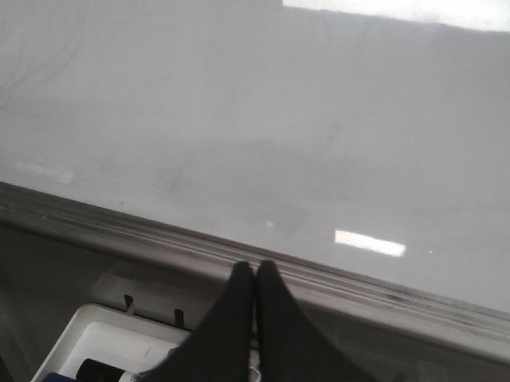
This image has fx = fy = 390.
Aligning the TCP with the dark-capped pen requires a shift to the left.
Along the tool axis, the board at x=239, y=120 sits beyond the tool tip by 99 millimetres.
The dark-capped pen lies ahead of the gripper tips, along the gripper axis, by 117 millimetres.
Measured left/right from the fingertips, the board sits 9 millimetres left.
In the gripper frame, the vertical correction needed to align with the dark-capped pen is 152 millimetres down.
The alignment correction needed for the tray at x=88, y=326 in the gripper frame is 129 millimetres left and 140 millimetres down.
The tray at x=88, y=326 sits 242 millimetres from the gripper's fingertips.
